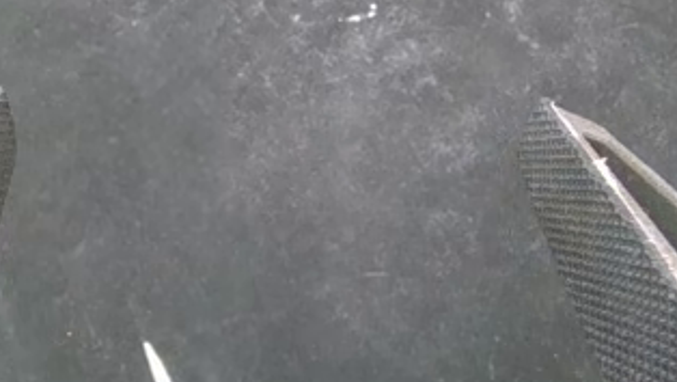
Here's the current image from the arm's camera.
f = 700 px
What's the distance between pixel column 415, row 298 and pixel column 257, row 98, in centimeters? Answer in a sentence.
The direct distance between pixel column 415, row 298 and pixel column 257, row 98 works out to 9.3 centimeters.

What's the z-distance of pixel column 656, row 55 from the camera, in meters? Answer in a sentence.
The camera sees pixel column 656, row 55 at a depth of 0.253 meters.

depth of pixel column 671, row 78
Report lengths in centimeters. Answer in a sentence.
Along the camera's viewing axis, pixel column 671, row 78 is 25.0 centimeters out.

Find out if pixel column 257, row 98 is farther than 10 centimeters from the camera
yes

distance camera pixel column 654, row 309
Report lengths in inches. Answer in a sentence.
In this image, the depth of pixel column 654, row 309 is roughly 4.1 inches.

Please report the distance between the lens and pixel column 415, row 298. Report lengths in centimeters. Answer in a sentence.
The range from the camera to pixel column 415, row 298 is 23.3 centimeters.

